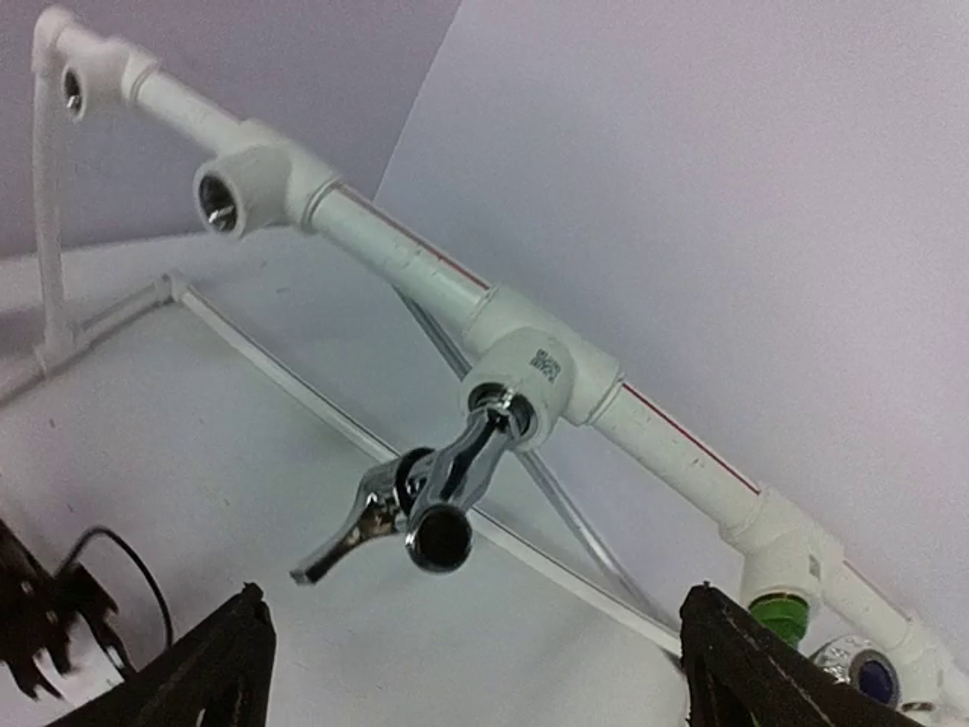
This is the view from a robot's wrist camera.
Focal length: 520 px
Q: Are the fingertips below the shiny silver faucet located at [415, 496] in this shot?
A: Yes
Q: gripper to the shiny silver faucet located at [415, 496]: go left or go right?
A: Left
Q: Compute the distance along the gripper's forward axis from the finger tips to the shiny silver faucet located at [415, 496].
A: 0.069 metres
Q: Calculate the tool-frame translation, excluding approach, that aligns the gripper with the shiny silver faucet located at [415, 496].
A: Left: 0.021 metres and down: 0.025 metres
